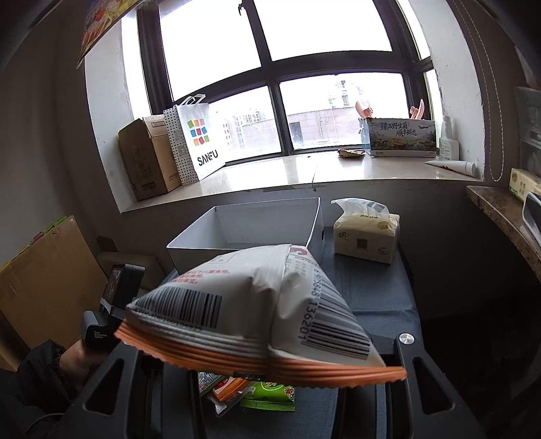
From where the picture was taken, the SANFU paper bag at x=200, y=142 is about 95.6 cm away.
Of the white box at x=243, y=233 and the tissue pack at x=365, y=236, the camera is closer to the tissue pack.
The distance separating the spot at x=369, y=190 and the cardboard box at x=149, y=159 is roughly 90.7 cm.
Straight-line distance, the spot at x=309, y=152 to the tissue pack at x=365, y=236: 75.2 cm.
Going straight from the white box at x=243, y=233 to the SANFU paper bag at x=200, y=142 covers 67.0 cm.
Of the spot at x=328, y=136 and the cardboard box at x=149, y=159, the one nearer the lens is the cardboard box at x=149, y=159.
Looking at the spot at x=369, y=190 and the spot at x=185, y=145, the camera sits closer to the spot at x=369, y=190.
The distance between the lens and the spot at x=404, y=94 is 70.2 cm.
